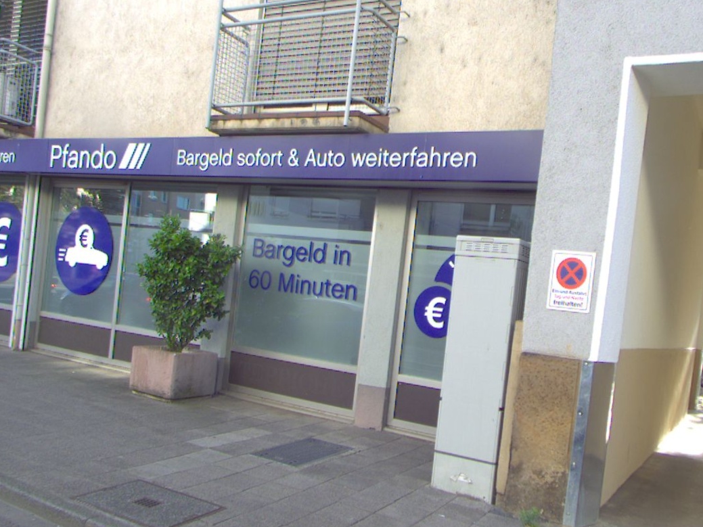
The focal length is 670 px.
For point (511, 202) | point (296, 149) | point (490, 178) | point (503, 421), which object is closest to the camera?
point (503, 421)

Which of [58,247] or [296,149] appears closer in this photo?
[296,149]

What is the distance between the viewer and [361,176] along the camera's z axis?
6.62 metres

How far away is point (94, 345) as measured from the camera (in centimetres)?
928

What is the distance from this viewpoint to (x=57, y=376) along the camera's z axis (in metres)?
8.22

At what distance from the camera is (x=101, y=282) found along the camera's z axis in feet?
30.8

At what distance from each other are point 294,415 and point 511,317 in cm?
332

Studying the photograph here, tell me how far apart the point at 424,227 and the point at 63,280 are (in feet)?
18.1

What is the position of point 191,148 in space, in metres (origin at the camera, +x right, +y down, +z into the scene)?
(-1.81, -1.25, 7.91)

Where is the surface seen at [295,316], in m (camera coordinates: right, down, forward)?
(-0.63, 0.58, 7.64)

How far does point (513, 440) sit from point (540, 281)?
111 cm

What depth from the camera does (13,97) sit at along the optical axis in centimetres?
1020

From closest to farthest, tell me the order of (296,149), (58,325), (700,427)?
1. (296,149)
2. (58,325)
3. (700,427)

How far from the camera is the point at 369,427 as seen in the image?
6815mm

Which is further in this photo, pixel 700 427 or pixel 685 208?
pixel 700 427

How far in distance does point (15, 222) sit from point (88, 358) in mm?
2612

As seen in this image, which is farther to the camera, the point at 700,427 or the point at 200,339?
the point at 700,427

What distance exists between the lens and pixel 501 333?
4.81 m

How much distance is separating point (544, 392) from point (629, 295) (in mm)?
991

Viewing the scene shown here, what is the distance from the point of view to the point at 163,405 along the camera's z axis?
7.14m

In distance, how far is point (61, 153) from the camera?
29.9 feet

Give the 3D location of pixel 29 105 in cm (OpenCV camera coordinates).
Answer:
(-464, -218, 1022)

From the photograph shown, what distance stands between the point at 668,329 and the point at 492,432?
4.06 metres
